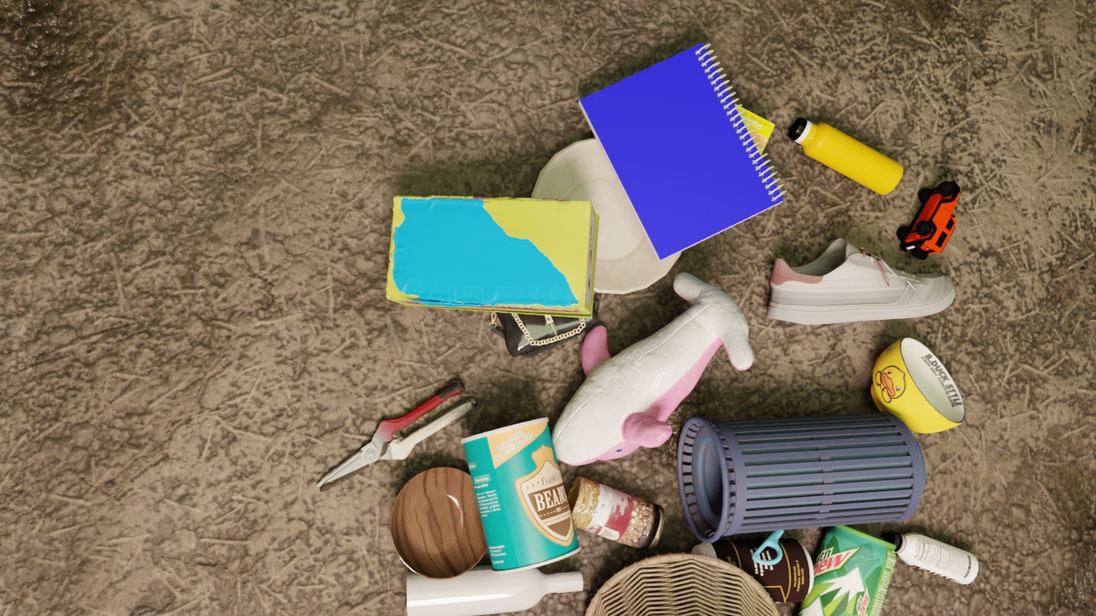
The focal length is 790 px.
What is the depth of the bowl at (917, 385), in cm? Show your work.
Edge pixels: (887, 347), (945, 430)
Physical size ≈ 12.4 cm
Size in the image = √((945 - 887)² + (430 - 347)²) = 101 px
Distance from the camera = focal length · physical size / size in the image = 790 · 12.4 / 101 = 97.0 cm
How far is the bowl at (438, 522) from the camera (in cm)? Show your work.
Edge pixels: (438, 466), (438, 579)
Physical size ≈ 12.5 cm
Size in the image = 579 - 466 = 113 px
Distance from the camera = focal length · physical size / size in the image = 790 · 12.5 / 113 = 87.4 cm
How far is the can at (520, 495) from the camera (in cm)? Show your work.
Edge pixels: (503, 427), (537, 568)
Physical size ≈ 15.8 cm
Size in the image = √((537 - 503)² + (568 - 427)²) = 145 px
Distance from the camera = focal length · physical size / size in the image = 790 · 15.8 / 145 = 86.1 cm
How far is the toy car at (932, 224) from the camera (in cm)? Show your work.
Edge pixels: (954, 181), (911, 255)
Physical size ≈ 10.7 cm
Size in the image = √((954 - 911)² + (255 - 181)²) = 86 px
Distance from the camera = focal length · physical size / size in the image = 790 · 10.7 / 86 = 98.3 cm
